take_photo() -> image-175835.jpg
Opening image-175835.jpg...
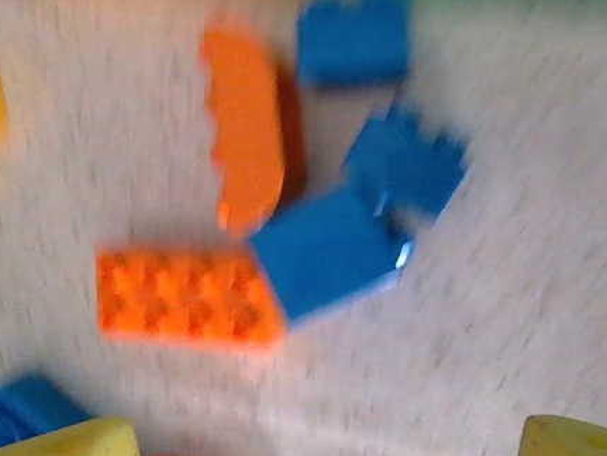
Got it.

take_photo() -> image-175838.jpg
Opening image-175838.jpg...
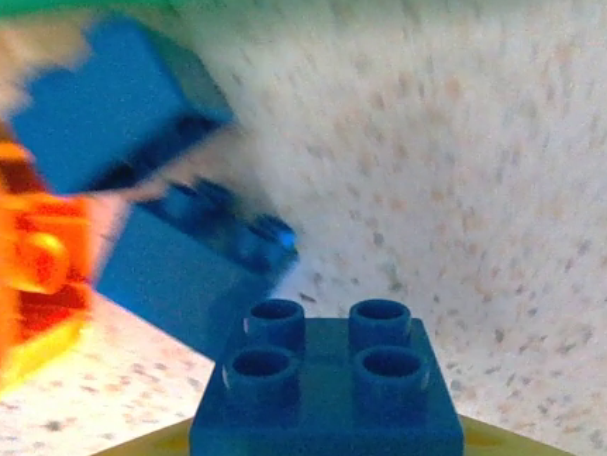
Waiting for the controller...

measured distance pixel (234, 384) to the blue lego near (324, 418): 0.5 inches.
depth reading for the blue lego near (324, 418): 2.6 inches.
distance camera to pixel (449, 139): 4.8 inches.
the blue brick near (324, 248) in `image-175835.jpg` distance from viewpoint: 6.4 inches.
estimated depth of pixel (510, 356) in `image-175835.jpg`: 7.2 inches.
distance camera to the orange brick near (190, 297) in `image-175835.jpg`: 7.3 inches.
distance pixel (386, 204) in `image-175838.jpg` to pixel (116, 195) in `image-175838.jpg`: 2.6 inches.
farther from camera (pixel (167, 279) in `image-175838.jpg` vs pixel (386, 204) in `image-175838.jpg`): Pixel (386, 204) in `image-175838.jpg`.
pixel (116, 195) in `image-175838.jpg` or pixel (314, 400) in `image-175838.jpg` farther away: Pixel (116, 195) in `image-175838.jpg`.
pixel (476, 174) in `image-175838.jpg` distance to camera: 4.8 inches.
